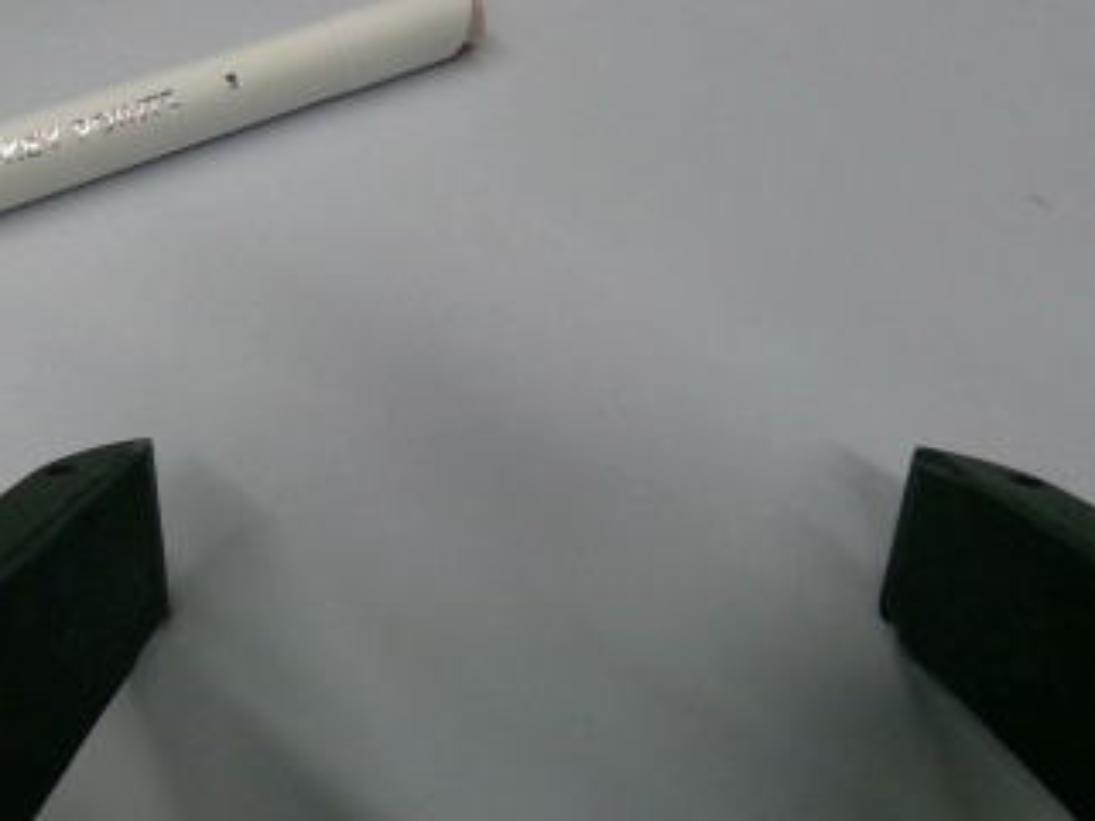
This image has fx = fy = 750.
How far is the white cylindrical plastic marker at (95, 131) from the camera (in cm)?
11.4
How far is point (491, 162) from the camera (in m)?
0.129
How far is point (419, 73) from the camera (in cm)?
13.8
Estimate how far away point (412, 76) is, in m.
0.138
